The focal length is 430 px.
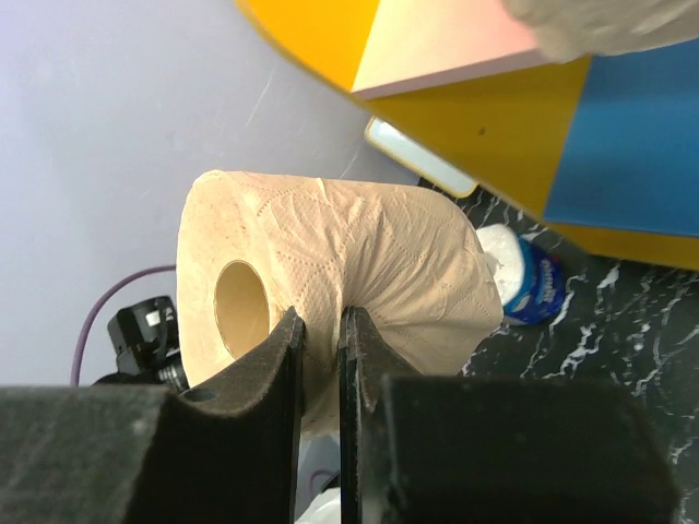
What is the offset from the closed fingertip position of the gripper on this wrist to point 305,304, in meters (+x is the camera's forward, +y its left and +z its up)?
(-0.018, 0.006, 0.005)

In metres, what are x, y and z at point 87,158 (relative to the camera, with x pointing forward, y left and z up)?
(0.538, 0.332, 0.136)

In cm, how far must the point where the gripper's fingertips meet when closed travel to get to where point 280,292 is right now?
2.1

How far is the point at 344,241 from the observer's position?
144 millimetres

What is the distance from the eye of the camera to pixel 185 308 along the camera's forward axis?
20.1 centimetres

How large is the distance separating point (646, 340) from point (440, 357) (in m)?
0.41

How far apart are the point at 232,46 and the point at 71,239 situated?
1.108 ft

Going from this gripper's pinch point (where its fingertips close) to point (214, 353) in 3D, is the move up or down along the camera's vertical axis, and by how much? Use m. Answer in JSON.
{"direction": "down", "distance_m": 0.021}

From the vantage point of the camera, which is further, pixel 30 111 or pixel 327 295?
pixel 30 111

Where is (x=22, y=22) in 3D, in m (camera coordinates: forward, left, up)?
(0.462, 0.355, 0.264)

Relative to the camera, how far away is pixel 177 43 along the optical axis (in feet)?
1.81

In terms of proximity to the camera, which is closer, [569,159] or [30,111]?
[569,159]

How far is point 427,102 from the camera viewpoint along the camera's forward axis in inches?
12.63

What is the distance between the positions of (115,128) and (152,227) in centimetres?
13.8

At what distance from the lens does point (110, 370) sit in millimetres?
634

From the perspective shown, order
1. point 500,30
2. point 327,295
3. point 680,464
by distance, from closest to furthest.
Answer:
point 327,295, point 500,30, point 680,464

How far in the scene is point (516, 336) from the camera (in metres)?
0.58

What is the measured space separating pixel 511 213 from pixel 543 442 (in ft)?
2.14

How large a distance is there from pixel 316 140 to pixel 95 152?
0.32 meters

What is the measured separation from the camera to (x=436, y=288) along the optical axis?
0.17m

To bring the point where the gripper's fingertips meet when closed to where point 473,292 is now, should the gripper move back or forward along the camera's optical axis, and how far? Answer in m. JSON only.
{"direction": "forward", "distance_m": 0.028}

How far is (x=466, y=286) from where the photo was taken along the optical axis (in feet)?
0.58

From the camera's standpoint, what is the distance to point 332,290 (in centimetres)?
13.7

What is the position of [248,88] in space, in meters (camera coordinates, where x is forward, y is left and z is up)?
(0.620, 0.148, 0.257)

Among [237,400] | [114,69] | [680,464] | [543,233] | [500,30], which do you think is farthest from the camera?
[543,233]

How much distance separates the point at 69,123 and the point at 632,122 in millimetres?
615

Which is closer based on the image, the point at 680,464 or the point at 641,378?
the point at 680,464
